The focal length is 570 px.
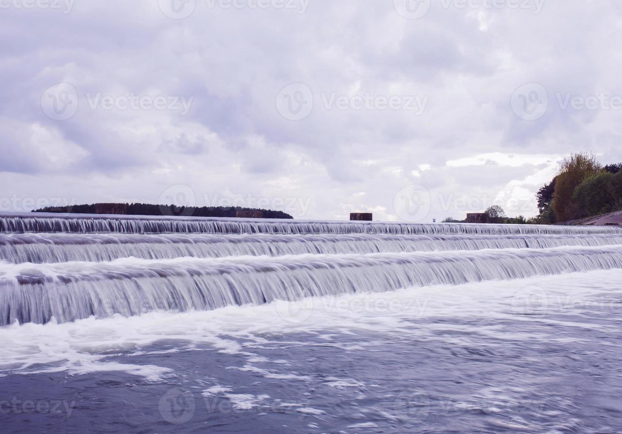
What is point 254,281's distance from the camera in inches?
400

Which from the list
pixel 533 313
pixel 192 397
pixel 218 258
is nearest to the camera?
pixel 192 397

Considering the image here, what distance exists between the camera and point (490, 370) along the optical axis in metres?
5.77

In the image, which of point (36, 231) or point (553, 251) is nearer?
point (36, 231)

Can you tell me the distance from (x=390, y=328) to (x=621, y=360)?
2.93 meters

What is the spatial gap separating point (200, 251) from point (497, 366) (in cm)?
815

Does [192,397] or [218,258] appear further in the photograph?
[218,258]

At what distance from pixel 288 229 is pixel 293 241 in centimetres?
402

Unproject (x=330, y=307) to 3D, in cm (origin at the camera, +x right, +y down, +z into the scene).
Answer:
(33, 157, 980)

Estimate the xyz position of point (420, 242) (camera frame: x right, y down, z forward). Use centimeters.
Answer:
(345, 80, 1788)

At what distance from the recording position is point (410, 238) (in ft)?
59.2

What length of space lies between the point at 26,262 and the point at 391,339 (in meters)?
7.04

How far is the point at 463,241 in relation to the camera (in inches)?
755

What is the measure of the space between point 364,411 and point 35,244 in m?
8.35

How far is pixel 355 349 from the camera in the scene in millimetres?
6711

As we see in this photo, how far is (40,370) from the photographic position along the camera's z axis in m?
5.61

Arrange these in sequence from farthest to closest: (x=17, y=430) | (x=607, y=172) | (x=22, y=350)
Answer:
(x=607, y=172)
(x=22, y=350)
(x=17, y=430)

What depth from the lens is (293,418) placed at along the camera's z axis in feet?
14.3

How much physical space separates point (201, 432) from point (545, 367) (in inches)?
147

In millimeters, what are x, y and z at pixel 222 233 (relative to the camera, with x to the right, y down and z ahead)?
(-2698, 492, 17250)

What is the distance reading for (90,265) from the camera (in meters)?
10.3

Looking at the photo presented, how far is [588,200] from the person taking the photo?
5016 cm

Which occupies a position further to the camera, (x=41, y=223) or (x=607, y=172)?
(x=607, y=172)
